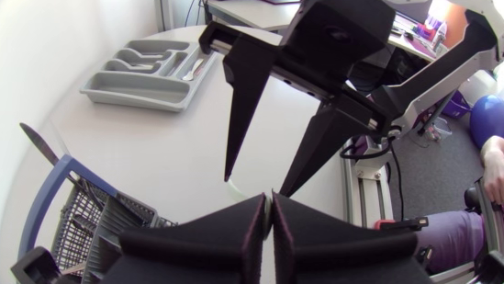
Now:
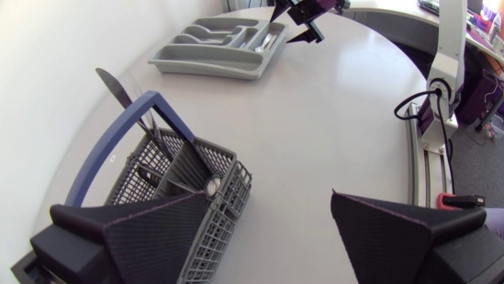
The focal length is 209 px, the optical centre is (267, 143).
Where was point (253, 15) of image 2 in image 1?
[185, 36]
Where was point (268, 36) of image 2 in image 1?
[198, 60]
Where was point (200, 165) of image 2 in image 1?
[128, 214]
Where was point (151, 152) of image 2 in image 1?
[82, 202]
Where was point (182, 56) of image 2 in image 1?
[113, 84]
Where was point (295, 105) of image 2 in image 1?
[221, 138]
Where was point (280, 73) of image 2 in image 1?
[207, 103]
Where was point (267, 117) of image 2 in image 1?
[193, 153]
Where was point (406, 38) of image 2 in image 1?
hidden
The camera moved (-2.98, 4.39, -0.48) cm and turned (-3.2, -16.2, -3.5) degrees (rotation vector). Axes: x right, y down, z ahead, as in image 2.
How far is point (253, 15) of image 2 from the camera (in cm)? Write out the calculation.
In image 1: (185, 36)
Lens distortion: too large to triangulate
Depth by eye ≈ 72.5 cm
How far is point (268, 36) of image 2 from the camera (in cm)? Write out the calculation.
In image 1: (198, 60)
Lens distortion: too large to triangulate
Depth by eye ≈ 58.8 cm
